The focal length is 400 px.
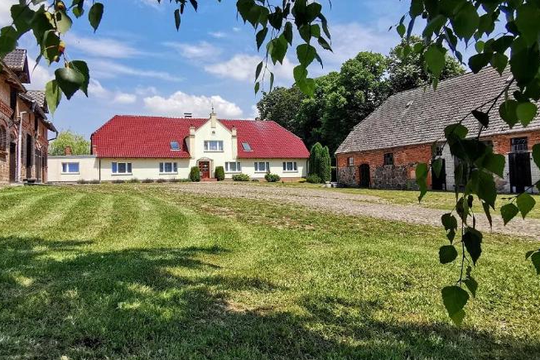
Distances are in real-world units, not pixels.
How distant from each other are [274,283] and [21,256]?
3768 mm

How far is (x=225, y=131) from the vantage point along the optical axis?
4051 centimetres

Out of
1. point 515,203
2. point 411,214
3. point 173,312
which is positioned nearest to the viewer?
point 515,203

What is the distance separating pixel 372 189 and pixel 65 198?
20135mm

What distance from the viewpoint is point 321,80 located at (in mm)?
45606

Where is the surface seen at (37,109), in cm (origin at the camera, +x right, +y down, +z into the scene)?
(-1509, -457, 2487)

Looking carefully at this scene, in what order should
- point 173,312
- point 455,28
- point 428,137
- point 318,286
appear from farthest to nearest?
point 428,137
point 318,286
point 173,312
point 455,28

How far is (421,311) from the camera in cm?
413

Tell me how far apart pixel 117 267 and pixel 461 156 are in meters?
4.97

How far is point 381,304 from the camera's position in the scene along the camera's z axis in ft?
14.2

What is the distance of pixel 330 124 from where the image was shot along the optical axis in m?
47.4

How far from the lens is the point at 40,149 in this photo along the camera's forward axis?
94.9ft

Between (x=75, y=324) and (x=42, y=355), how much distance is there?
0.53 metres

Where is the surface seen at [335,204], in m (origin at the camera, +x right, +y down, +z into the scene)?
(2.32, 0.90, 15.09)

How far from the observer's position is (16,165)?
809 inches

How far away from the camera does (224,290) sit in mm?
4508

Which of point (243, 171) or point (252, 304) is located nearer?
point (252, 304)

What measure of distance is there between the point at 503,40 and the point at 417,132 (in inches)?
1033

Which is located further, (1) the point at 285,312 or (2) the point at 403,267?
(2) the point at 403,267

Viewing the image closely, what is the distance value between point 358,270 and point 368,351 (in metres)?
2.61

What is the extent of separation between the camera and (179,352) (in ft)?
9.63

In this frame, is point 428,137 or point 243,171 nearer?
point 428,137

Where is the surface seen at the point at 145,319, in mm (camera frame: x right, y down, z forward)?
(-1115, 1234, 3512)
